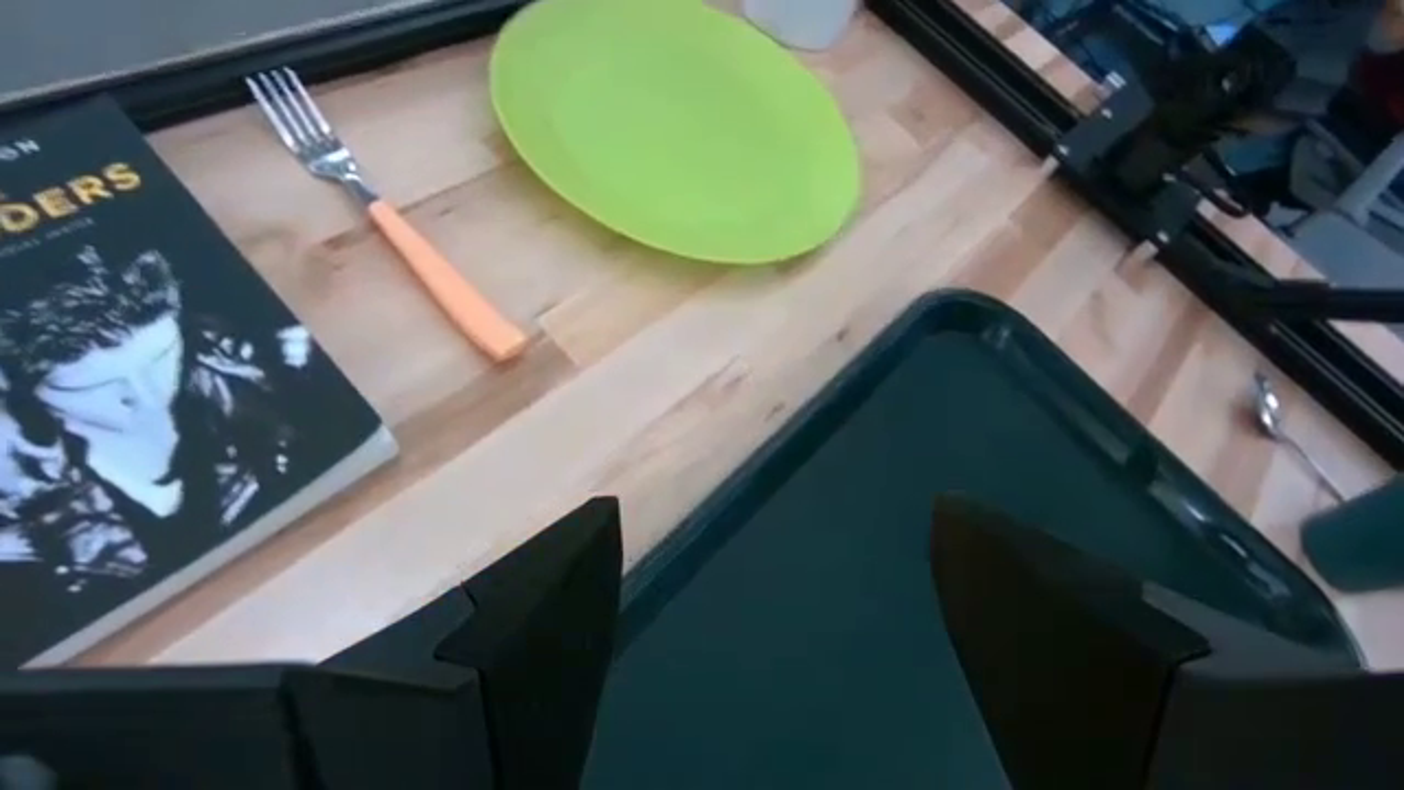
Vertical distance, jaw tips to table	22.2 cm
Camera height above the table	31.7 cm
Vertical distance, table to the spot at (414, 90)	0.0 cm
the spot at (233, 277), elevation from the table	2.8 cm
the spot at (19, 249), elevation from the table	1.8 cm
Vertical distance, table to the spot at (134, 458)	1.5 cm
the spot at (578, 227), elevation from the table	0.0 cm
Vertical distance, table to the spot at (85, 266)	1.9 cm
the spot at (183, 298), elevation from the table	2.3 cm
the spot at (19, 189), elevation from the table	2.0 cm
